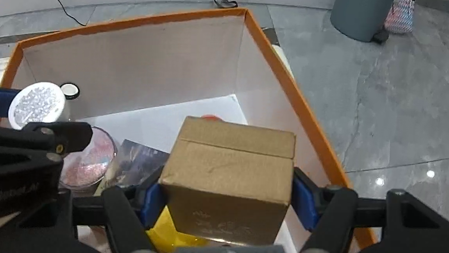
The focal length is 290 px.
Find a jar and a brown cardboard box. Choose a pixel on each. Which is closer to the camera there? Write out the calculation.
Jar: at (37, 106), depth ≈ 15.1 cm
Brown cardboard box: at (231, 177), depth ≈ 11.4 cm
Depths: 11.4 < 15.1
Closer: brown cardboard box
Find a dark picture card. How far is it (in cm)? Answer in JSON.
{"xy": [139, 159], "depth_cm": 25.0}
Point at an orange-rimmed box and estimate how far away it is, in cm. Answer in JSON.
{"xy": [141, 22], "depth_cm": 23.3}
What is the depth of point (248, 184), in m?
0.111
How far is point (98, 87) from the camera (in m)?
0.270
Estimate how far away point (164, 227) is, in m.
0.193
